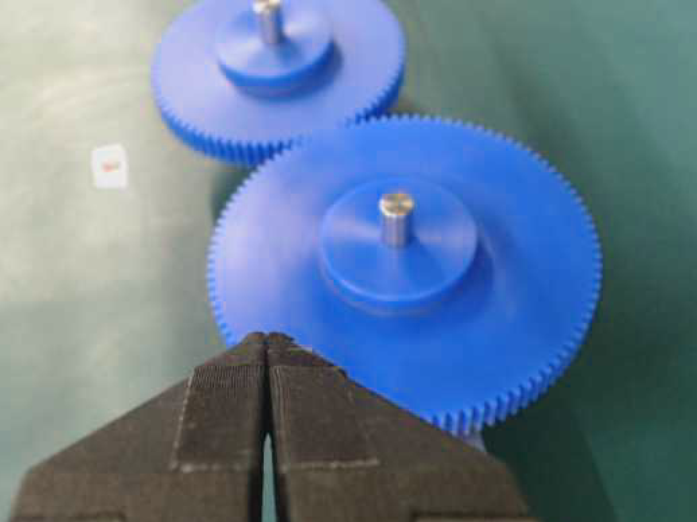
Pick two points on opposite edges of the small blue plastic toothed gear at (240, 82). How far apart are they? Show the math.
True size ≈ 11.3 cm
Edges: (152, 82), (400, 82)
Apparent size = 400 - 152 = 248 px
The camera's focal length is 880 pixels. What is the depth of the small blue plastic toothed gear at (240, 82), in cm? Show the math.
Distance from the camera = focal length · true size / apparent size = 880 · 11.3 / 248 = 40.1 cm
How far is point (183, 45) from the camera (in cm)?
41.4
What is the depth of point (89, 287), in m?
0.409
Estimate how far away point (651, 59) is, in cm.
44.1
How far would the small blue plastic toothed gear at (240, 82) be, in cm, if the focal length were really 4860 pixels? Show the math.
Distance from the camera = focal length · true size / apparent size = 4860 · 11.3 / 248 = 221.4 cm
